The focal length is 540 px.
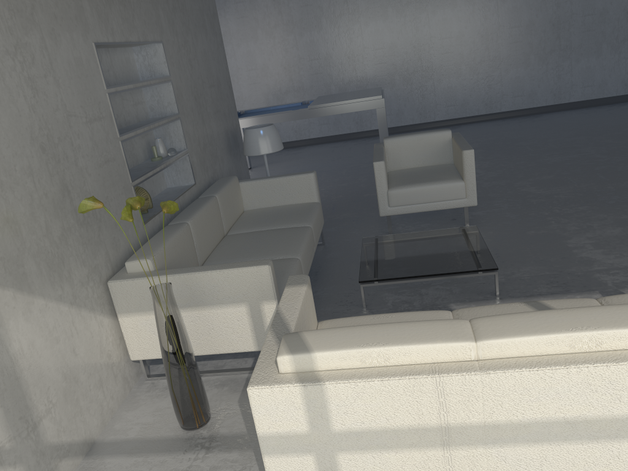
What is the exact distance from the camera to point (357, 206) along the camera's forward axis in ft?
17.0

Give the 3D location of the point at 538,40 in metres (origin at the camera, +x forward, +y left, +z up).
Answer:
(7.97, -3.29, 2.86)

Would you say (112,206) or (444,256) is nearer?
(112,206)

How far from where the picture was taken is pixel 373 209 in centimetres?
502

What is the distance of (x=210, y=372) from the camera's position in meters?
2.76

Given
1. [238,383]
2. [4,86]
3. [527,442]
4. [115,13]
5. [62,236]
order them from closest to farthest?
[527,442], [4,86], [62,236], [238,383], [115,13]

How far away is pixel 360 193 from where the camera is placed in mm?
5611

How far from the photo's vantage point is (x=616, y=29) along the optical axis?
7811 mm

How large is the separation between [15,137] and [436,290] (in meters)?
2.33

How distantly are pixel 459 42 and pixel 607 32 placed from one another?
2086 mm

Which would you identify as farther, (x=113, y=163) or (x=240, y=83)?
(x=240, y=83)

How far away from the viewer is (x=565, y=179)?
496 centimetres

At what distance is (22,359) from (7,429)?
0.81ft

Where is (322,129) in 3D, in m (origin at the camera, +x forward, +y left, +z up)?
(8.78, -0.14, 1.71)

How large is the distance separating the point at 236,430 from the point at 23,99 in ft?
5.30

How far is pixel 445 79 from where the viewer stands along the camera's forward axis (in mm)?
8302

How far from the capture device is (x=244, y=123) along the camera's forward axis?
646cm

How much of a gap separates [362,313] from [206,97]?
231cm

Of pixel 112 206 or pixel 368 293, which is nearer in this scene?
pixel 112 206

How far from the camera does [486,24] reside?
7.98 meters

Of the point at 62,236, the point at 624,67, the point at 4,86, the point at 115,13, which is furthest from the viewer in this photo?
the point at 624,67

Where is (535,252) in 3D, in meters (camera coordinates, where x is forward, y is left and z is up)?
(3.55, -1.45, -0.11)

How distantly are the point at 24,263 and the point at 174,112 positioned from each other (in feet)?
6.38
